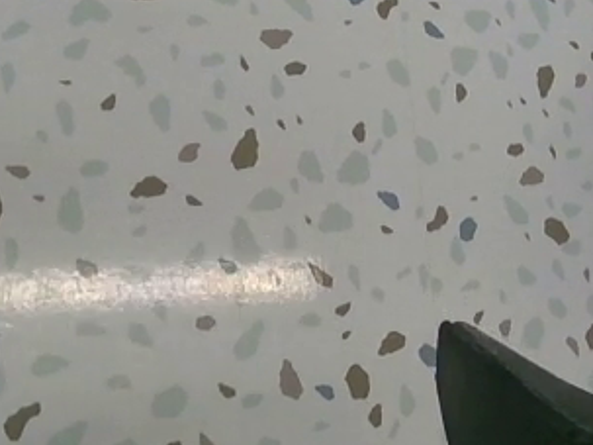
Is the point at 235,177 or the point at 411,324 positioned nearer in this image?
the point at 235,177

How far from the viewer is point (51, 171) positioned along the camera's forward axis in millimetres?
362

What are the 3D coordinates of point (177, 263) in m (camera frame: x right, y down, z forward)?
(-0.060, 0.021, 0.381)

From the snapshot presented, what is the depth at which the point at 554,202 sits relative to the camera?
0.503 metres

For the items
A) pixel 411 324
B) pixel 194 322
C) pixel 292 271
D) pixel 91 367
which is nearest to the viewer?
pixel 91 367

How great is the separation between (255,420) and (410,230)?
14.3cm

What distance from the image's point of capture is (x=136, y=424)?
359 mm

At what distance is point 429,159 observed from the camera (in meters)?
0.464

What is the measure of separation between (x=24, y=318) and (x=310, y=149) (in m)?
0.178

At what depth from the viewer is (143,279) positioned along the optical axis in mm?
373

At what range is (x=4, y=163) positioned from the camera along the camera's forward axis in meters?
0.353

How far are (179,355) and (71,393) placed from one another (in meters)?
0.055

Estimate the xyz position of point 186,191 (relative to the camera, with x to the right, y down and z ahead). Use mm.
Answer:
(-57, -16, 391)

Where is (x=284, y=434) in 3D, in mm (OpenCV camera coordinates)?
(-6, 108, 391)

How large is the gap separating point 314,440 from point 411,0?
0.271 meters

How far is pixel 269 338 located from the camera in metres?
0.397

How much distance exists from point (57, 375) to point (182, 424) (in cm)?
6.5

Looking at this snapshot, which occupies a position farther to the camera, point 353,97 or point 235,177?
point 353,97

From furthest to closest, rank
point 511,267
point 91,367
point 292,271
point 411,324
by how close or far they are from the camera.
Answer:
point 511,267, point 411,324, point 292,271, point 91,367

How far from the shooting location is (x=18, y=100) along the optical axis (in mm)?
360

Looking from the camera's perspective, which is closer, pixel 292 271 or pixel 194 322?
pixel 194 322

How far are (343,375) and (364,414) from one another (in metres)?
0.024

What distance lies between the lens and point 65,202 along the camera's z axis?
1.188 ft
